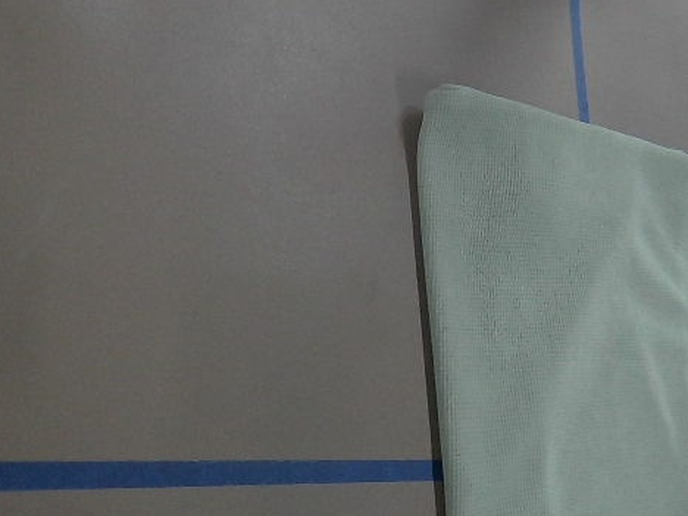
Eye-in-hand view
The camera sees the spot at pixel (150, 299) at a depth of 28cm.
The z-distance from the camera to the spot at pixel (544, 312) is 40cm.
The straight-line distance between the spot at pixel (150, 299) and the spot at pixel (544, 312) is 23cm.
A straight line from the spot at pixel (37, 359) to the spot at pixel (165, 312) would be 5cm long.
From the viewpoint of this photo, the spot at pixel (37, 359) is 26cm away.
